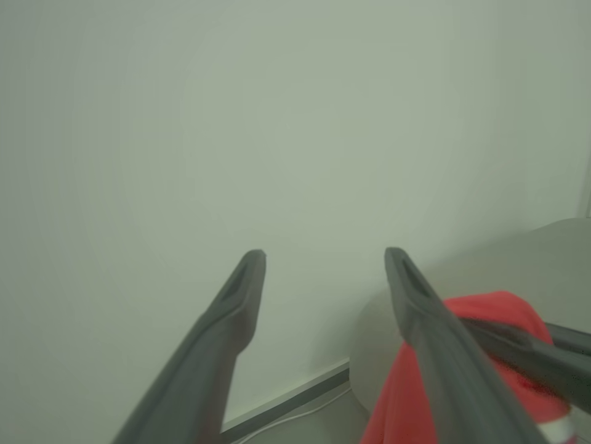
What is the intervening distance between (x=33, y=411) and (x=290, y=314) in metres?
0.477

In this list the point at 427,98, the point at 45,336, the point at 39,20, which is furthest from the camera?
the point at 427,98

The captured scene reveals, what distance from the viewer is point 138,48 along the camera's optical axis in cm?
46.4

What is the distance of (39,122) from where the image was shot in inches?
17.09

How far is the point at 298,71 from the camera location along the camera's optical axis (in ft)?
1.894

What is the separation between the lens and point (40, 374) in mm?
498

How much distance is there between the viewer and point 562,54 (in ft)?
2.480

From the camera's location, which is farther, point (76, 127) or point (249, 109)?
point (249, 109)

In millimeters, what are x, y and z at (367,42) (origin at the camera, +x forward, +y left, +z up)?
(622, -149, 372)

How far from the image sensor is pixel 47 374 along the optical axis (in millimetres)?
503

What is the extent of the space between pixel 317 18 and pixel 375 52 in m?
0.145

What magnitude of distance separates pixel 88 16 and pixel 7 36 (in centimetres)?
9.9

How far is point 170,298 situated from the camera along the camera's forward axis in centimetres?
56.9

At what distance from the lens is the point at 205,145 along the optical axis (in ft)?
1.761

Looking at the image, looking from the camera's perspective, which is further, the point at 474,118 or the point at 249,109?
the point at 474,118

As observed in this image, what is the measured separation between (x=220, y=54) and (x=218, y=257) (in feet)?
1.151

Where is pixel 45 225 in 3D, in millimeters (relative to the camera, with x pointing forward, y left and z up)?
(462, 358, -5)
